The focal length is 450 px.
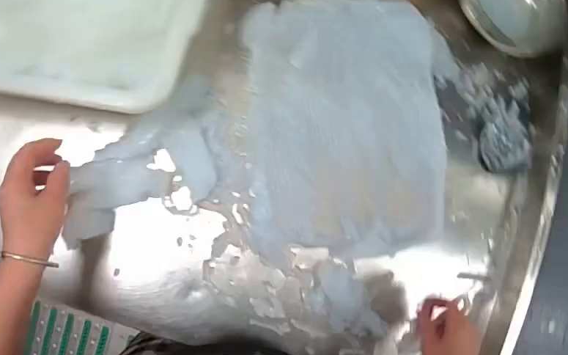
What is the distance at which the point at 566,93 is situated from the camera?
0.53 m

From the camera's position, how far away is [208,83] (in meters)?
0.51

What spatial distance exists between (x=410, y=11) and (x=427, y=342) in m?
0.40

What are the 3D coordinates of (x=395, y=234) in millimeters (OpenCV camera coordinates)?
(132, 64, 519)

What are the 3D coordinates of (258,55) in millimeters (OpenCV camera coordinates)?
(-27, -141, 511)

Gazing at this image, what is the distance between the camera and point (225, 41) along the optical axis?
51.6 centimetres

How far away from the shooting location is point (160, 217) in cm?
48.6

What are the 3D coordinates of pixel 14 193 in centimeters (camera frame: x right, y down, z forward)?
(-22.7, 0.8, 33.4)

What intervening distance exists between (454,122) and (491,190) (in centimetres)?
10.0

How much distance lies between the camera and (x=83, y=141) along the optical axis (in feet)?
1.51

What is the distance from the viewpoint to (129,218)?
1.580ft

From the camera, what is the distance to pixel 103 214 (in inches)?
18.66

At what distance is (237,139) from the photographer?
0.51 metres

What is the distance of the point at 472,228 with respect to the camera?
21.42 inches
